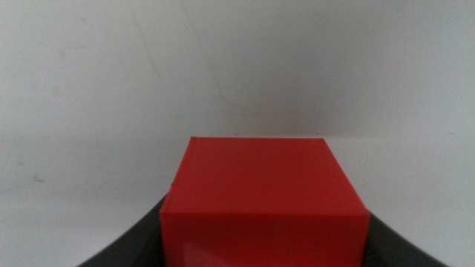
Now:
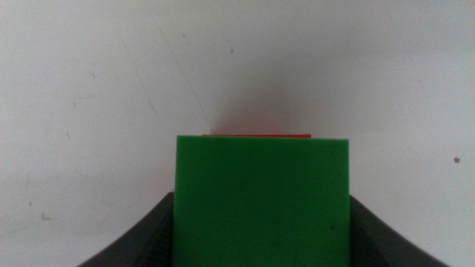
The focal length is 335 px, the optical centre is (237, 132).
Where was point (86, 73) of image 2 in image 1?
[74, 18]
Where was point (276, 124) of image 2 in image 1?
[299, 94]
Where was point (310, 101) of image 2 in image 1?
[345, 69]
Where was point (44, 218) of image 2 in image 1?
[37, 179]
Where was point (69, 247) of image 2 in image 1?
[65, 210]
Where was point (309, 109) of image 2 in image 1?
[342, 79]
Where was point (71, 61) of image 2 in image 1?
[55, 1]
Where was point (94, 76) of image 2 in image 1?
[83, 21]
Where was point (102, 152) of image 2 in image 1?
[96, 113]
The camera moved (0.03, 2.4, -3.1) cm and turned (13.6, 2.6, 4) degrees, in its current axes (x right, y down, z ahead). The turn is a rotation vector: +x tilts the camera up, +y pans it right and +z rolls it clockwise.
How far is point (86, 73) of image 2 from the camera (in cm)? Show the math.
Match in image 1: (74, 18)
Lens distortion: small
Without the rotation = (74, 18) rotated by (-13.6, -2.6, -4) degrees = (58, 112)
Parallax in y = 112 - 73 = 39 px
Pixels from centre = 112 - 132 = -20 px
Depth = (focal length * move down - pixels from centre * move ahead) / parallax = (335 * 2.4 - (-20) * (-3.1)) / 39 = (804 - 62) / 39 = 742 / 39 = 19.0 cm
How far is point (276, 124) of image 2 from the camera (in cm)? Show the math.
Match in image 1: (299, 94)
Lens distortion: small
Without the rotation = (299, 94) rotated by (-13.6, -2.6, -4) degrees = (283, 170)
Parallax in y = 170 - 124 = 46 px
Pixels from centre = 170 - 132 = 38 px
Depth = (focal length * move down - pixels from centre * move ahead) / parallax = (335 * 2.4 - 38 * (-3.1)) / 46 = (804 - (-117.8)) / 46 = 921.8 / 46 = 20.0 cm
